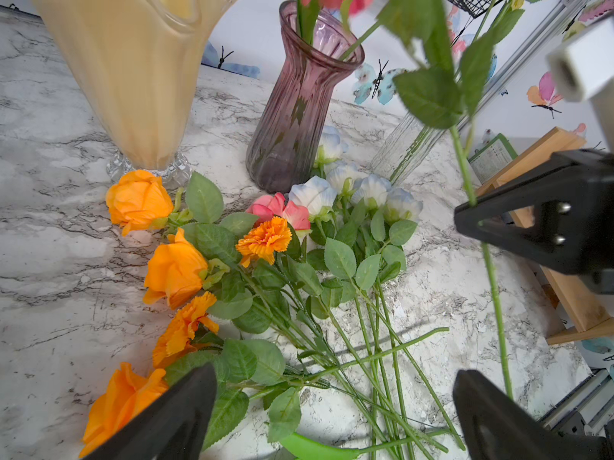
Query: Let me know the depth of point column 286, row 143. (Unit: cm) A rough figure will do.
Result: Around 35 cm.
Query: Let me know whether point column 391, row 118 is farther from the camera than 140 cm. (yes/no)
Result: no
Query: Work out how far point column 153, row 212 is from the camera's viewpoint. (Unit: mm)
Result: Roughly 304 mm from the viewpoint.
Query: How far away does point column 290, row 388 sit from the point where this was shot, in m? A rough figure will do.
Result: Its depth is about 0.26 m.
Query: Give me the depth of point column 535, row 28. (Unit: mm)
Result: Roughly 606 mm from the viewpoint.
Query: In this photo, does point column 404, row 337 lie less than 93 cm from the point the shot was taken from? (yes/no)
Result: yes
